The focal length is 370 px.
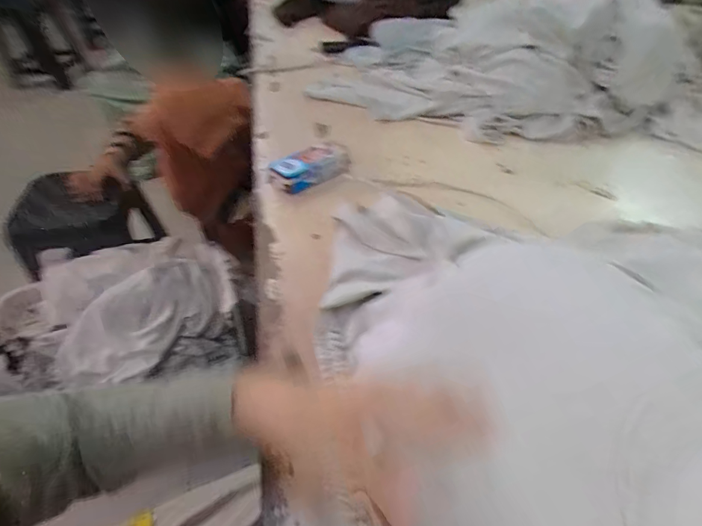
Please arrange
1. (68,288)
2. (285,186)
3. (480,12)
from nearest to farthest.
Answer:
(285,186) → (480,12) → (68,288)

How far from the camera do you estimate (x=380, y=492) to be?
1.057 ft

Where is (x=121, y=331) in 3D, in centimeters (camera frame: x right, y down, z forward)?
(-56.3, 16.7, 91.3)

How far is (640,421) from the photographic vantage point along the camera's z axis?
31.0 centimetres

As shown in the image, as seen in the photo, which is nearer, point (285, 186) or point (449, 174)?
point (285, 186)

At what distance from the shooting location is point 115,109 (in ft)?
5.691

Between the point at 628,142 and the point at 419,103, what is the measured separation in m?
0.429

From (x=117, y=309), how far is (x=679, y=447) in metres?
1.055

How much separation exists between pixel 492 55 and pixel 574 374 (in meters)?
0.727

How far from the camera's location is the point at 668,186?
69.4 centimetres

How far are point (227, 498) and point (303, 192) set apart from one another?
44.8cm

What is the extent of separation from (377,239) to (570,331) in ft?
0.886

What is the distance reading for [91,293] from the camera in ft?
3.091

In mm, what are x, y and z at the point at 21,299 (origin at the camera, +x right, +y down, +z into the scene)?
(-825, 91, 934)

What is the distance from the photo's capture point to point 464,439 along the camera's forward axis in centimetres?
32.1

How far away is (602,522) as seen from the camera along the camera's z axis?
0.288 m

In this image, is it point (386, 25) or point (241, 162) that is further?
point (241, 162)

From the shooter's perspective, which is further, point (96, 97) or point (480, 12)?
point (96, 97)

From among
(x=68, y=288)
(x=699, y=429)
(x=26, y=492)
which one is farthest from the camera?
(x=68, y=288)

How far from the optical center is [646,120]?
799 mm

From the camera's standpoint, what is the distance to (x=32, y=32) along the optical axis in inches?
76.45

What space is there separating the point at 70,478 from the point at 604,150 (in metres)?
0.934

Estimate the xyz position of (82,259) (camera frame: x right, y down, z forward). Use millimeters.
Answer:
(-716, -9, 995)
